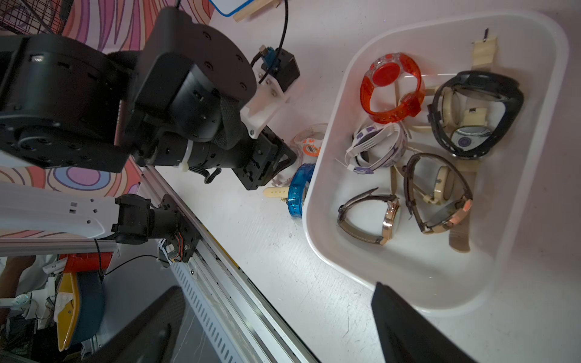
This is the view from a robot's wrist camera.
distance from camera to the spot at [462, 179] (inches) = 7.4
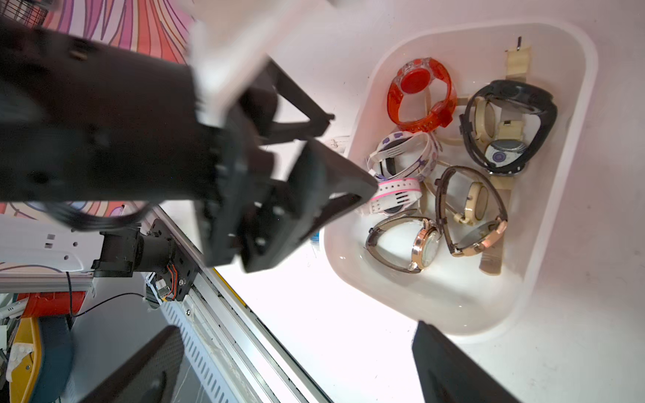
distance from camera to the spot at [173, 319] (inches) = 17.1
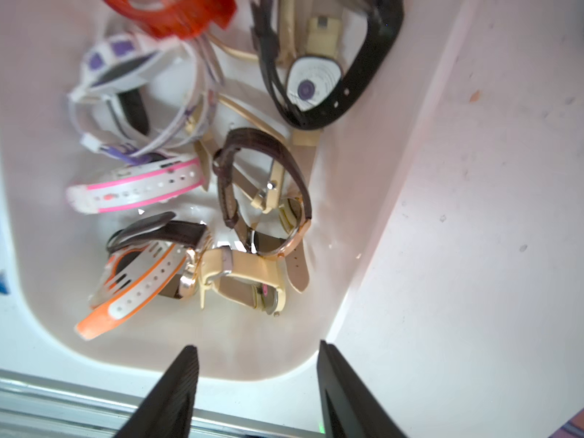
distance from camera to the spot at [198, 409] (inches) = 9.5
